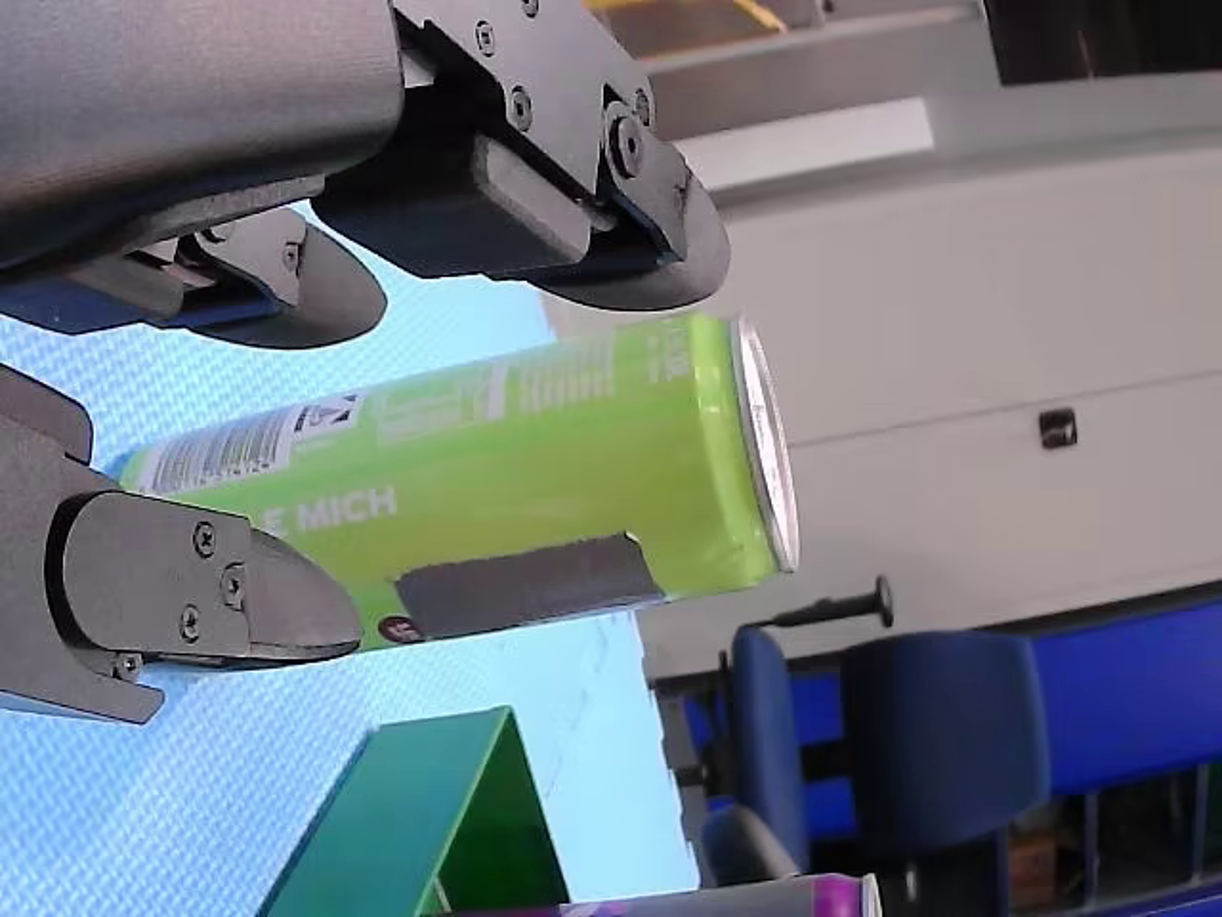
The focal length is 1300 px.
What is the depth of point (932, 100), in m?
2.295
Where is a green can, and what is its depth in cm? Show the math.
Position in the image: (604, 472)
Edge pixels: (437, 373), (485, 628)
Size in pixels = √((485 − 437)² + (628 − 373)²) = 259 px
True size ≈ 5.2 cm
Depth = focal length × true size ÷ size in pixels = 1300 × 5.2 ÷ 259 = 26.1 cm
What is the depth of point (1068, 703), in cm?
243.9
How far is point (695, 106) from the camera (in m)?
2.447
